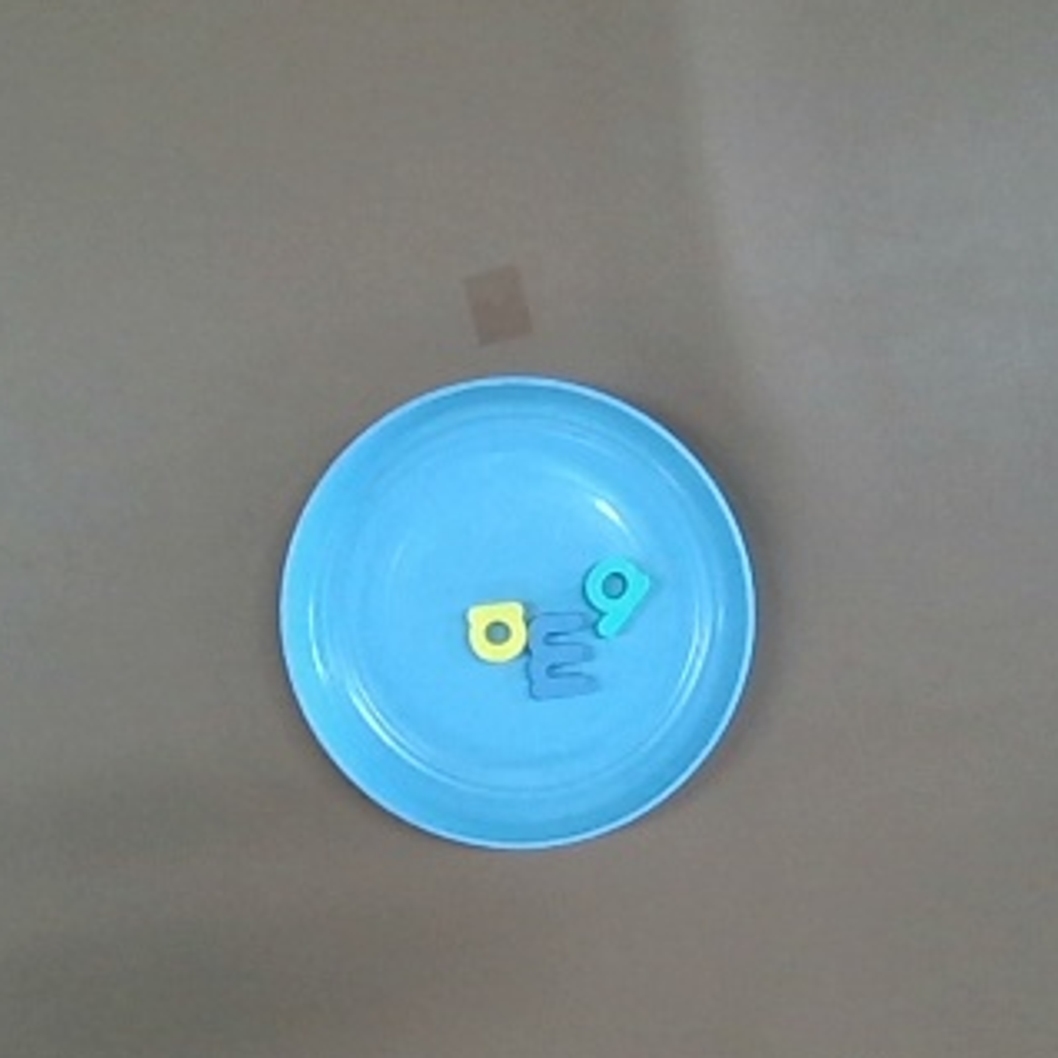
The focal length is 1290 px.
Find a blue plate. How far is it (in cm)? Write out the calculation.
Location: (487, 490)
Edges: (351, 446), (683, 778)
Size in the image = sqrt((683 - 351)^2 + (778 - 446)^2) = 470 px
Actual size: about 19.6 cm
Distance = focal length * actual size / size in the image = 1290 * 19.6 / 470 = 53.8 cm
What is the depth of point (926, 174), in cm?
54.2
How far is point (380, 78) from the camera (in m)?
0.543
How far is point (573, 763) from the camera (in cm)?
56.1
